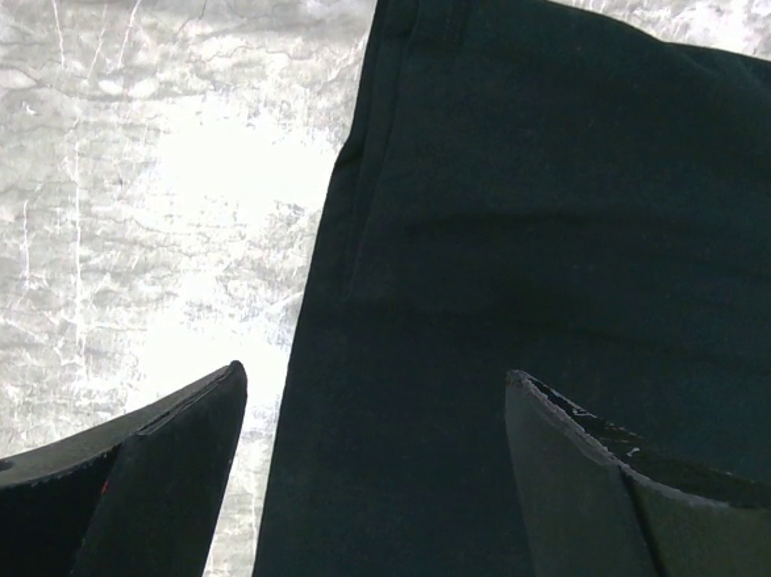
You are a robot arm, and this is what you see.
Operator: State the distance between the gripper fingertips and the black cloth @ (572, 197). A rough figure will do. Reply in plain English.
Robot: The fingertips are 14 cm from the black cloth @ (572, 197).
